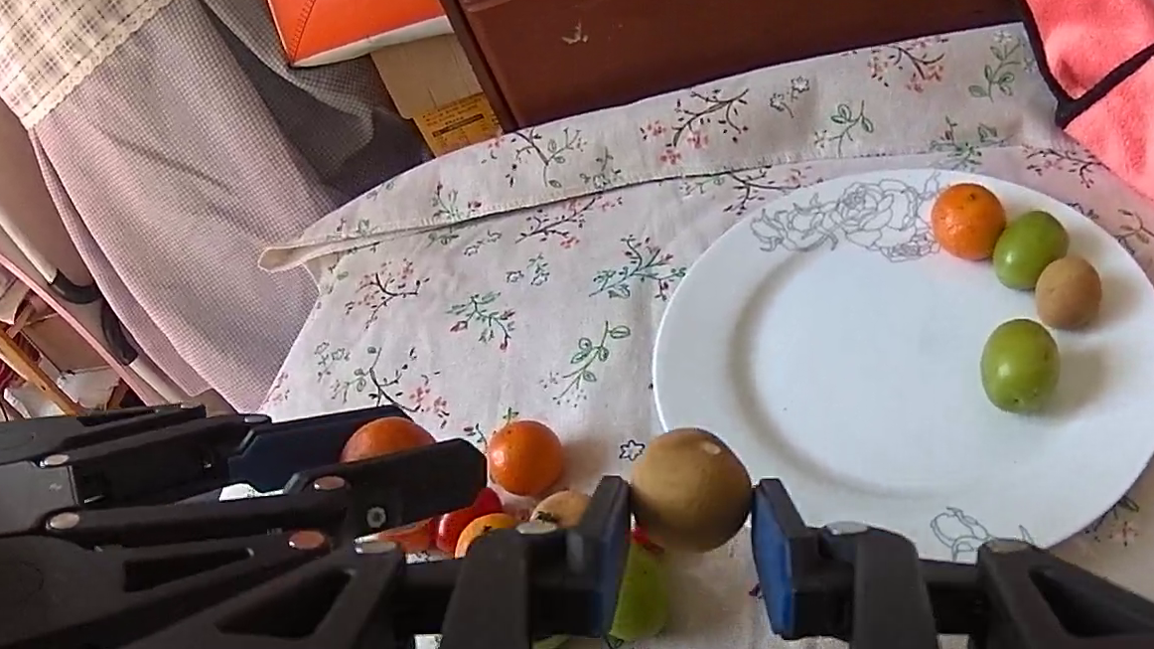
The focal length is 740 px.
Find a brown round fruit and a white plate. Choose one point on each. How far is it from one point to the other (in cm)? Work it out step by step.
Brown round fruit: pixel (687, 480), depth ≈ 13.9 cm
White plate: pixel (825, 337), depth ≈ 29.7 cm
Difference in the image plane ≈ 6.1 cm
Depth difference = 29.7 − 13.9 = 15.8 cm
Total distance = √(difference in the image plane² + depth difference²) = √(6.1² + 15.8²) = 16.9 cm
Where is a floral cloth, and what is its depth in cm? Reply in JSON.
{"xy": [505, 278], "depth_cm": 39.2}
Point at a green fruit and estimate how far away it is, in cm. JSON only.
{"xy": [1019, 355], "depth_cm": 23.5}
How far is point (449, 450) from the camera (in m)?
0.169
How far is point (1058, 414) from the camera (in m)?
0.242
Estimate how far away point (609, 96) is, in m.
0.431
